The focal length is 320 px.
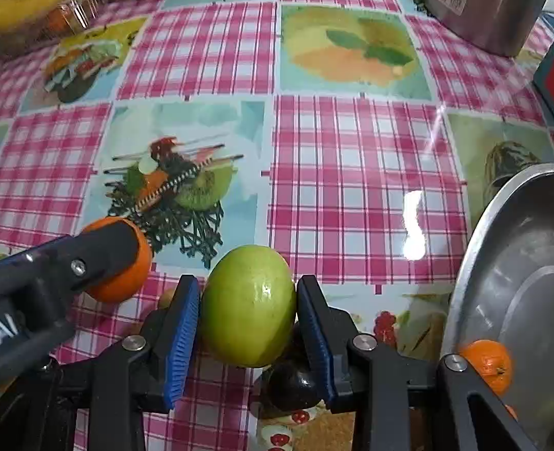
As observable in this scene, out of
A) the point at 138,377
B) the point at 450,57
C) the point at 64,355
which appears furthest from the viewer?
the point at 450,57

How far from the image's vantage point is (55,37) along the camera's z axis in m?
0.244

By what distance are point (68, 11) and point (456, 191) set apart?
15.29 inches

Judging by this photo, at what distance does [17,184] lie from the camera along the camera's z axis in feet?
0.611

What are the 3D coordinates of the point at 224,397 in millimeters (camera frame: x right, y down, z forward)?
(-25, 89, 143)

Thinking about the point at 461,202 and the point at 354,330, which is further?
the point at 461,202

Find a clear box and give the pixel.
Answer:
(80, 11)

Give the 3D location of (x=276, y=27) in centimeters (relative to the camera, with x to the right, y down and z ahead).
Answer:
(0.3, -16.1, 22.3)

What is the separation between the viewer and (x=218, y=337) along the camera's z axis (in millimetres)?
111

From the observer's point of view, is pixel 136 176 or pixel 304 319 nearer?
pixel 304 319

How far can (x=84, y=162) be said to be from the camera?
18.9 cm

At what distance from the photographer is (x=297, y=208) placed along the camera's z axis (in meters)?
0.174

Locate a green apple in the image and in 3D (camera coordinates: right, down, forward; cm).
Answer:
(250, 305), at (-0.9, 2.9, 11.1)

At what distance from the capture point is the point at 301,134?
190 mm

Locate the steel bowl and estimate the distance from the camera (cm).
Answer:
[502, 220], 14.4 cm

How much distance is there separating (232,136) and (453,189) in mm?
145

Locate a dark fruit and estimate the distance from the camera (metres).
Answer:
(290, 383), 0.129 metres

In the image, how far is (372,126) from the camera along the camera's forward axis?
7.52 inches

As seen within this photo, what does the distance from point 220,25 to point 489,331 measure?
300 millimetres

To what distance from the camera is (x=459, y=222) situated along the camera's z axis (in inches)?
6.65

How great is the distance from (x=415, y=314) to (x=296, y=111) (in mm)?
143
